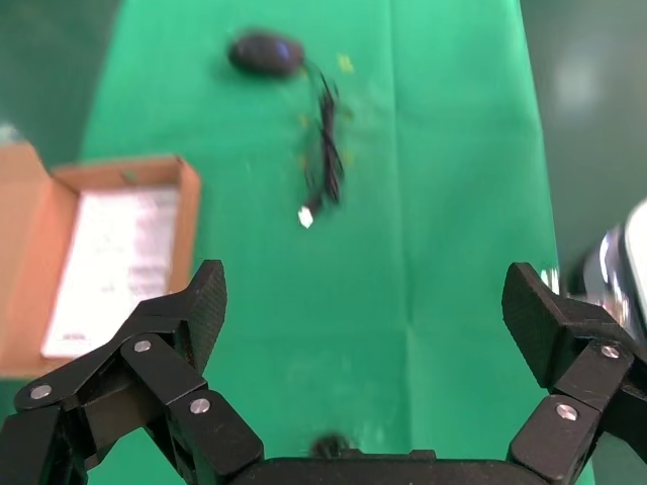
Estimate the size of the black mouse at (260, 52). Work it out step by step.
True size ≈ 9.4 cm
Edge pixels: (231, 49), (303, 57)
Size in the image = sqrt((303 - 231)^2 + (57 - 49)^2) = 72 px
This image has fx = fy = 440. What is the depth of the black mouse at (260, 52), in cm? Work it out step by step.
Depth = focal length * true size / size in the image = 440 * 9.4 / 72 = 57.4 cm
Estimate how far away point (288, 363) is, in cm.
43.0
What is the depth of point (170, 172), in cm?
51.3
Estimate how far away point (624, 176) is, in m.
0.44
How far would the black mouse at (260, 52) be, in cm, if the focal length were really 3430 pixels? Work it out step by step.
Depth = focal length * true size / size in the image = 3430 * 9.4 / 72 = 447.8 cm
